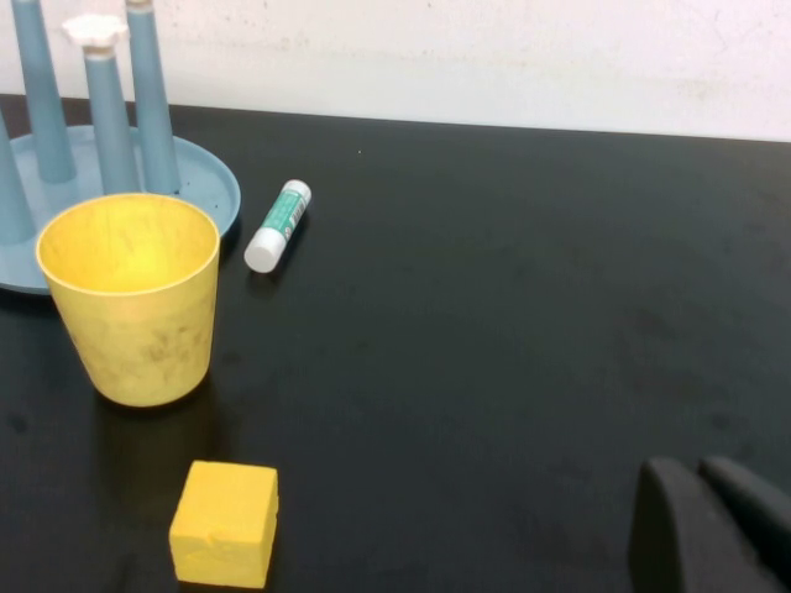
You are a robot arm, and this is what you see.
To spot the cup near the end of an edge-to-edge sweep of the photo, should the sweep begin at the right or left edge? right
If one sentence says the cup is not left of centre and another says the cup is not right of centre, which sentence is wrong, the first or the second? the first
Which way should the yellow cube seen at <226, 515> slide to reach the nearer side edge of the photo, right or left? left
